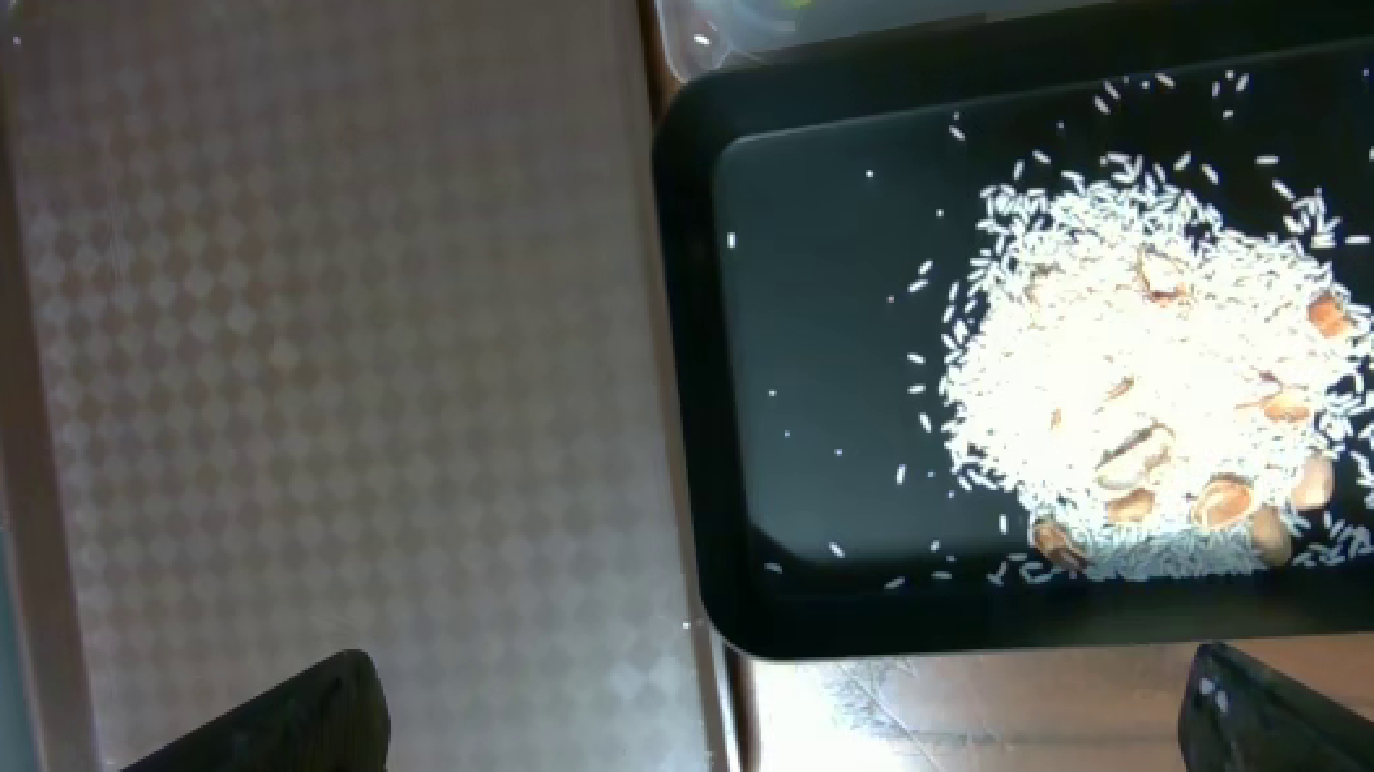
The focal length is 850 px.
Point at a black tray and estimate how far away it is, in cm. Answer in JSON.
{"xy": [788, 324], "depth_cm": 29.9}
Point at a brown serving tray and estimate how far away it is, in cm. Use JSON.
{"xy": [301, 194], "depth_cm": 33.1}
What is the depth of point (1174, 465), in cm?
27.5
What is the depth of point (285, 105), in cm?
33.1
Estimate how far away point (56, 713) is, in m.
0.356
